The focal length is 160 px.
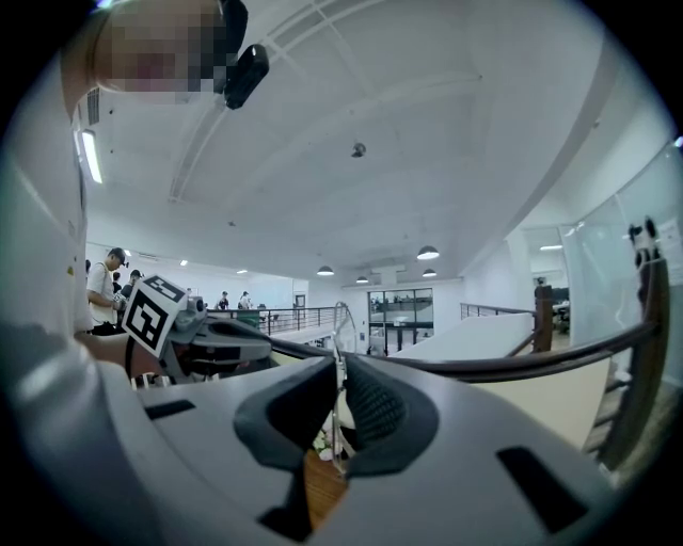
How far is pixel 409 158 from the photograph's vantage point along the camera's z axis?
92.04 inches

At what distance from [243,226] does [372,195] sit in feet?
12.850

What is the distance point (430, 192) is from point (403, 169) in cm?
97.8

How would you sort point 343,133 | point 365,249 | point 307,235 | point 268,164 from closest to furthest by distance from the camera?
point 343,133, point 268,164, point 307,235, point 365,249

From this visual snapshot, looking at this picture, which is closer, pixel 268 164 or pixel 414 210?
pixel 268 164

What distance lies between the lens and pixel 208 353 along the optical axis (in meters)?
0.150

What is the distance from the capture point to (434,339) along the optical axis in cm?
163.1

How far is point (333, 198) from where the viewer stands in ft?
11.587

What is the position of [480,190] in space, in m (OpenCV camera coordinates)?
(2.495, -1.535, 2.169)

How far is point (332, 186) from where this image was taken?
3121 millimetres

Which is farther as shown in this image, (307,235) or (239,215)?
(307,235)

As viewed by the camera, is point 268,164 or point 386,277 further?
point 386,277

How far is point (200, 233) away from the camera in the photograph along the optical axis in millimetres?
3596

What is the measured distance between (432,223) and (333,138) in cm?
359.4

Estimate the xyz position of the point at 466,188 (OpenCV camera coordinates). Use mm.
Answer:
(2771, -1943, 2798)

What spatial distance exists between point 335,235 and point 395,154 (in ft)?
10.249

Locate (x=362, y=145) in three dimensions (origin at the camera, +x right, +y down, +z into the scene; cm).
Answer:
(22.2, -145.0, 150.5)

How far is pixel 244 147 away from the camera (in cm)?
199.6

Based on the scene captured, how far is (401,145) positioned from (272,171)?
2344 millimetres

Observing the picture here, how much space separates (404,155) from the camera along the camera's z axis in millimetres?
2283

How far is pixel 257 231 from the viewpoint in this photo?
4.747m

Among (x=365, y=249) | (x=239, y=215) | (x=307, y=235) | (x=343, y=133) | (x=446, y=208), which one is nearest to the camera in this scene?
(x=343, y=133)

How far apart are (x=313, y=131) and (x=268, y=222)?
122.37 inches
